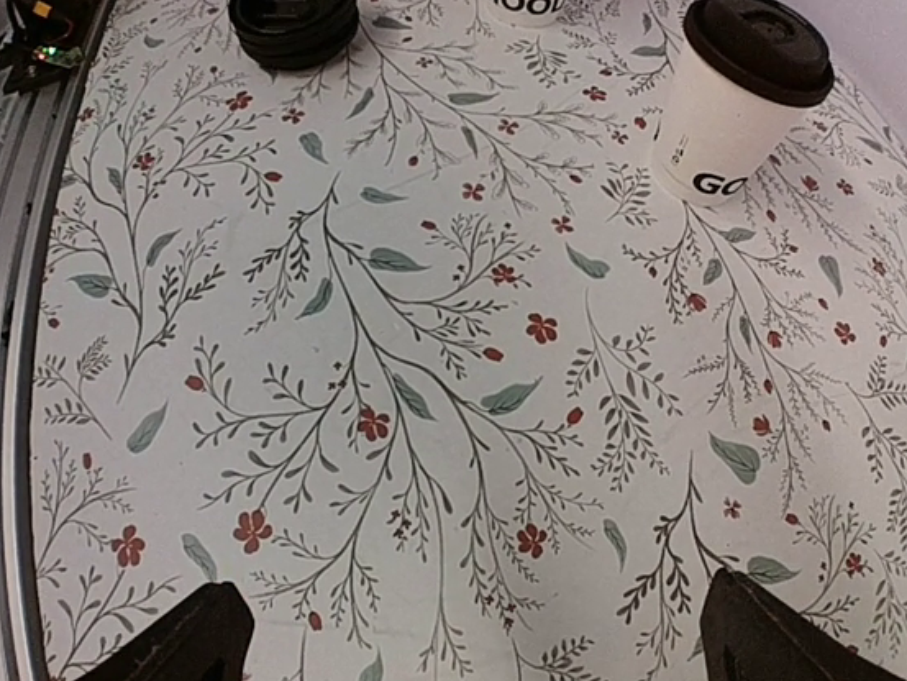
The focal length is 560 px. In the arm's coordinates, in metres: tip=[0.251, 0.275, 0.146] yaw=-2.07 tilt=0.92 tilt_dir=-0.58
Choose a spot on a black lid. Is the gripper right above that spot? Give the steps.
Black lid: at (752, 38)
Spot straight below the gripper: (440, 606)
Gap right in the picture ≈ 0.145 m
Gap up in the picture ≈ 0.228 m
Picture right, in the arm's axes = (cos(yaw), sin(yaw)) = (cos(-2.07), sin(-2.07)) = (-0.479, -0.878)
Picture up, in the arm's axes = (-sin(yaw), cos(yaw)) = (0.878, -0.479)
Move = gap right · picture right + gap up · picture up = 0.145 · (-0.479, -0.878) + 0.228 · (0.878, -0.479) = (0.131, -0.237) m
Goal = tip + move = (0.251, 0.275) + (0.131, -0.237) = (0.382, 0.038) m
Distance to move = √(0.131² + (-0.237)²) = 0.271 m
Lined up (within 0.02 m)? 0.271 ≥ 0.02, so no
